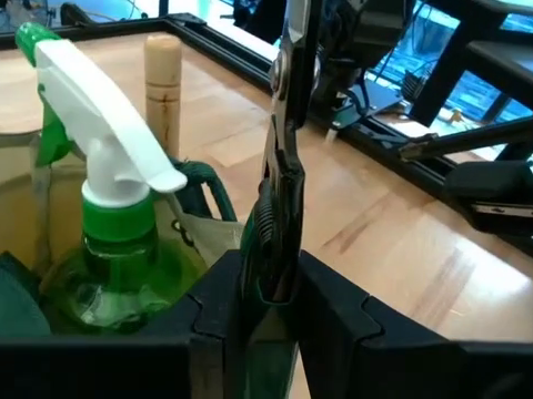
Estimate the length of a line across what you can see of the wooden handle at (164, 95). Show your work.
True size ~ 1.7 cm
Edges: (146, 95), (180, 95)
Size in pixels = 180 - 146 = 34 px
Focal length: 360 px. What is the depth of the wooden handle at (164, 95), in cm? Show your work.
Depth = focal length * true size / size in pixels = 360 * 1.7 / 34 = 18.0 cm
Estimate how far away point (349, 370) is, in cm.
6.1
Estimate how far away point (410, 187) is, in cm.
45.4
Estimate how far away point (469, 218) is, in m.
0.242
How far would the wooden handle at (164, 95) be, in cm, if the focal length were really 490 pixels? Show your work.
Depth = focal length * true size / size in pixels = 490 * 1.7 / 34 = 24.5 cm
